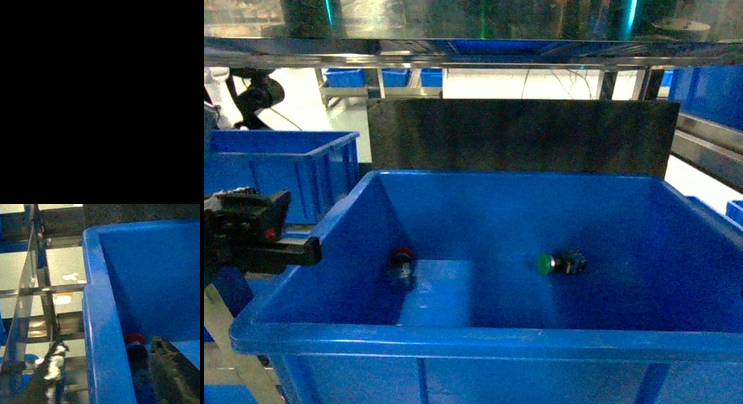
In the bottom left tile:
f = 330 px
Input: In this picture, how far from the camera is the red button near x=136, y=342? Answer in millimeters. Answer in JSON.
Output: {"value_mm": 404}
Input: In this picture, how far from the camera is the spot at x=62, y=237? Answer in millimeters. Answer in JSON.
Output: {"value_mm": 942}
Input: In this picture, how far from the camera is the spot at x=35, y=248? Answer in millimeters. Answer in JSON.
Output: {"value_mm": 760}
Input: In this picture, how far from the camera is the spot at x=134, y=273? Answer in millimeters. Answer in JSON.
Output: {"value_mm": 384}
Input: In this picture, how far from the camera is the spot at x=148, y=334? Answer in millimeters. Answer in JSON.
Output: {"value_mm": 444}
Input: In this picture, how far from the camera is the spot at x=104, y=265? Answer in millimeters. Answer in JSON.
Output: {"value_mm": 294}
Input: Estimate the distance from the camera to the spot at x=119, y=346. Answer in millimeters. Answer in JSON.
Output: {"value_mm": 212}
